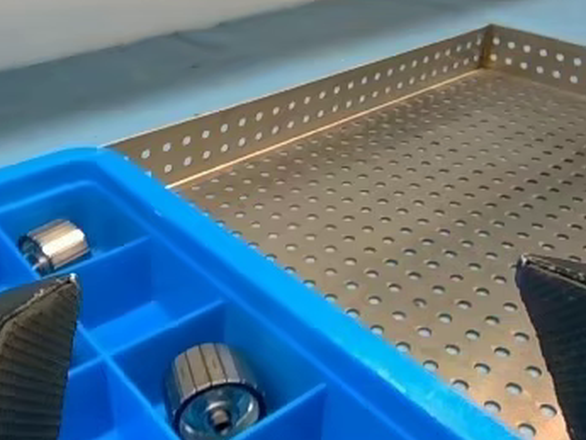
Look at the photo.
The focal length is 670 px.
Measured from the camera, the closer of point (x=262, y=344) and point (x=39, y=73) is point (x=262, y=344).
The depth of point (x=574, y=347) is 0.094 m.
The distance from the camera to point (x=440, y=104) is 0.532 m.
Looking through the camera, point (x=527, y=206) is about 0.403 m away.
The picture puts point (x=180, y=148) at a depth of 0.413 m.
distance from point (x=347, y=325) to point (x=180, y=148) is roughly 0.226 m
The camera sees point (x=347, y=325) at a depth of 0.219 m.
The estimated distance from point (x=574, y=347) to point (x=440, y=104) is 0.457 m.
